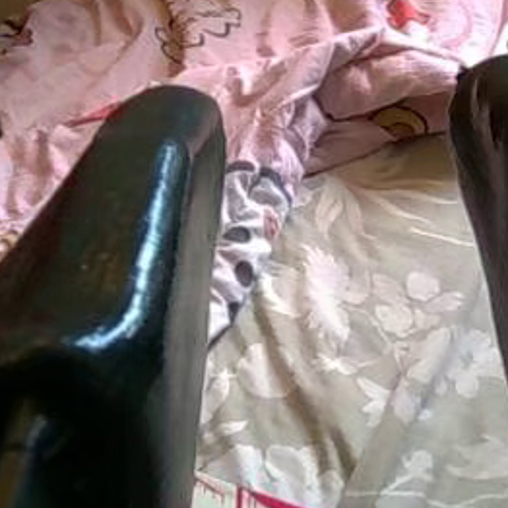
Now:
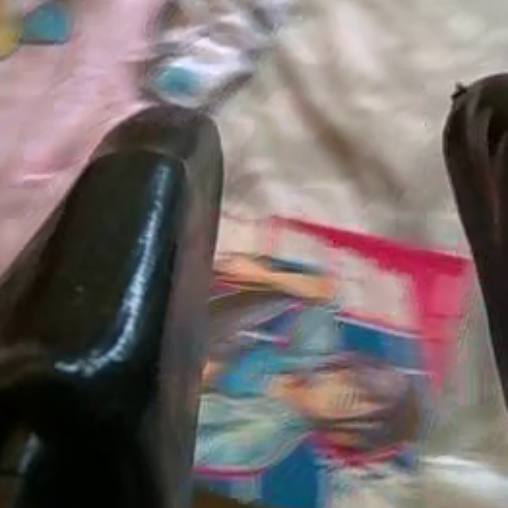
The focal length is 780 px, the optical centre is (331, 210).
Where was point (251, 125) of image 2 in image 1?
[227, 382]
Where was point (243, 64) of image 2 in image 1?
[225, 319]
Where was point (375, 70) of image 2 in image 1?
[340, 328]
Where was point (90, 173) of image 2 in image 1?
on the gripper
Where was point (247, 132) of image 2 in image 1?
[223, 391]
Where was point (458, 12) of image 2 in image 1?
[417, 267]
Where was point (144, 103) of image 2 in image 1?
hidden
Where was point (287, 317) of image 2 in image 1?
out of view
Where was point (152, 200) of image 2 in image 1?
on the gripper
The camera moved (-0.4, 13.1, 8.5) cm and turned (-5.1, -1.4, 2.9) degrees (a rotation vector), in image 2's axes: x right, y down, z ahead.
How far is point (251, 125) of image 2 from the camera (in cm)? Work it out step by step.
Same point in image 1: (227, 382)
Lens distortion: small
With the camera's turn undone = (227, 382) rotated by (5.1, 1.4, -2.9) degrees = (255, 314)
Disparity in y = 314 - 125 = 189 px
Pixels from centre = 314 - 210 = 104 px
Depth = (focal length * move down - pixels from centre * move ahead) / disparity = (780 * 13.1 - 104 * 8.5) / 189 = (10218 - 884) / 189 = 9334 / 189 = 49.4 cm
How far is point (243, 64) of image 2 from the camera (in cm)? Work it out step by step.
Same point in image 1: (225, 319)
Lens distortion: small
With the camera's turn undone = (225, 319) rotated by (5.1, 1.4, -2.9) degrees = (249, 253)
Disparity in y = 253 - 64 = 189 px
Pixels from centre = 253 - 210 = 43 px
Depth = (focal length * move down - pixels from centre * move ahead) / disparity = (780 * 13.1 - 43 * 8.5) / 189 = (10218 - 365.5) / 189 = 9852.5 / 189 = 52.1 cm
